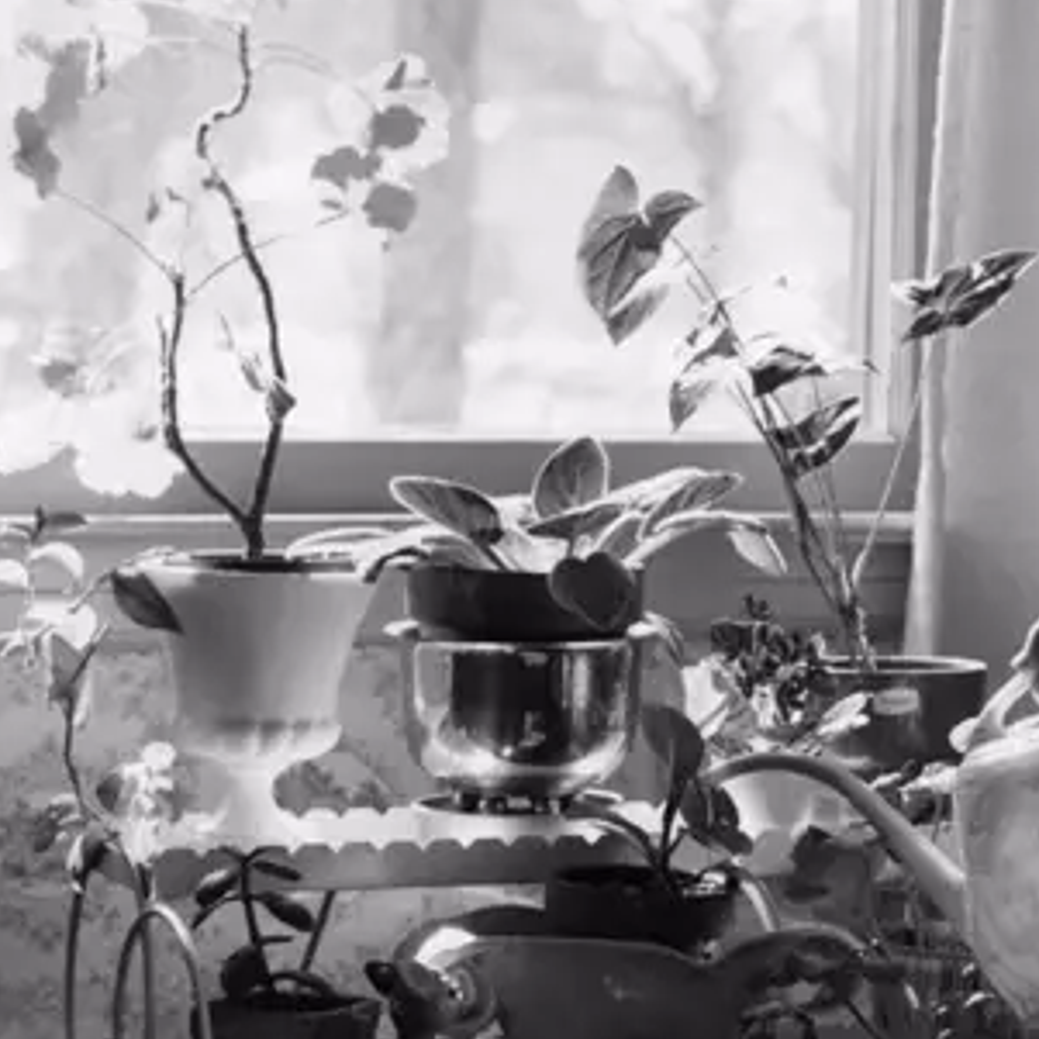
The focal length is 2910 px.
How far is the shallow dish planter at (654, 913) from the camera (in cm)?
184.0
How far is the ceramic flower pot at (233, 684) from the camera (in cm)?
188.5
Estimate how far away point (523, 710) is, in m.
1.870
